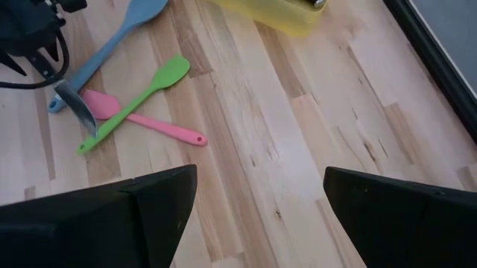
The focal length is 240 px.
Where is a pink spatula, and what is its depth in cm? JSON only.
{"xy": [103, 104], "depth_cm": 36.3}
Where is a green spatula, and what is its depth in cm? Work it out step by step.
Location: (171, 73)
Edge pixels: (82, 153), (186, 59)
Apparent size = √((186 − 82)² + (153 − 59)²) = 140 px
Physical size ≈ 20.5 cm
Depth = focal length × physical size / apparent size = 240 × 20.5 / 140 = 35.1 cm
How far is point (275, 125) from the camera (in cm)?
35.5
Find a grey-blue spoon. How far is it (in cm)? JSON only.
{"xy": [144, 11], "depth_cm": 39.5}
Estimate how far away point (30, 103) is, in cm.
37.0
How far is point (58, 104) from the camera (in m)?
0.357
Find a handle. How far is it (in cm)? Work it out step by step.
Location: (186, 135)
Edge pixels: (129, 115), (206, 142)
Apparent size = √((206 − 129)² + (142 − 115)²) = 82 px
Physical size ≈ 12.3 cm
Depth = focal length × physical size / apparent size = 240 × 12.3 / 82 = 36.0 cm
